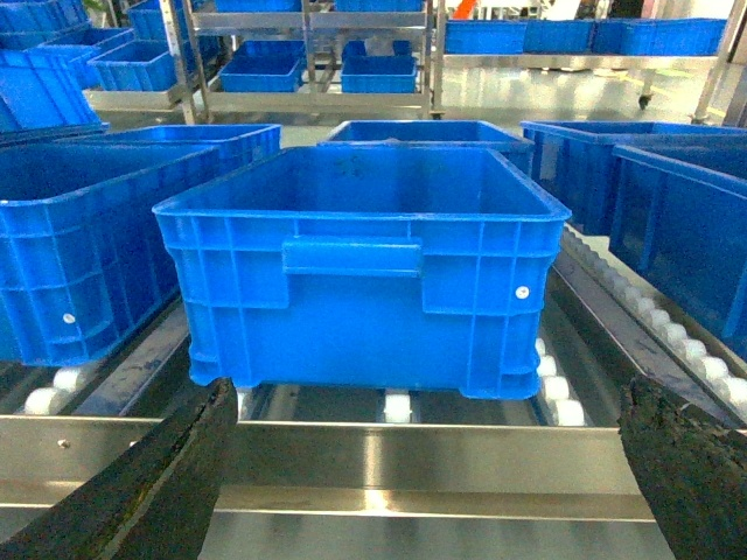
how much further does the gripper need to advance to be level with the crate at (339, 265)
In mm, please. about 227 millimetres
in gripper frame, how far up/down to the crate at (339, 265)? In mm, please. down: 87 millimetres
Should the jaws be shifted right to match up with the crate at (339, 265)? nope
